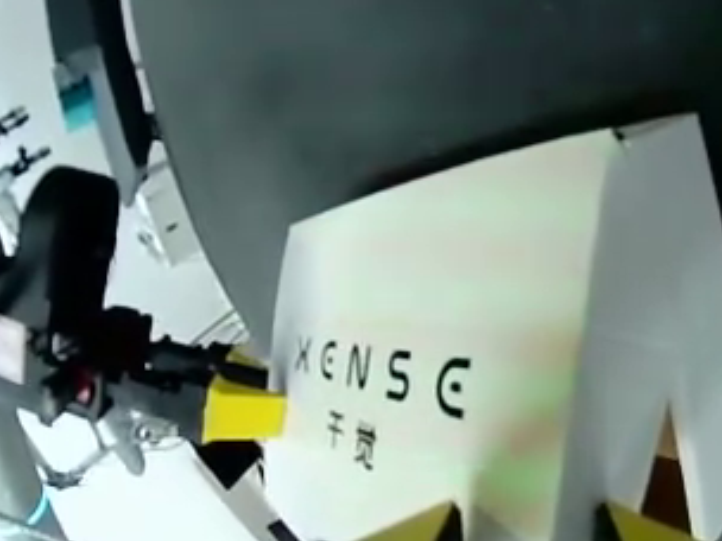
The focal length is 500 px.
Input: From where the camera sits, does pixel (485, 55) lie nearer than the lid at (488, 349)?
Output: No
Input: Kindly provide the distance between the lid at (488, 349) and pixel (485, 55).
Output: Approximately 10.6cm.
Input: Estimate the camera's range to pixel (611, 145).
Output: Close to 9.5cm.
Input: How far is pixel (464, 79) located from pixel (461, 406)?
Output: My estimate is 11.9cm.
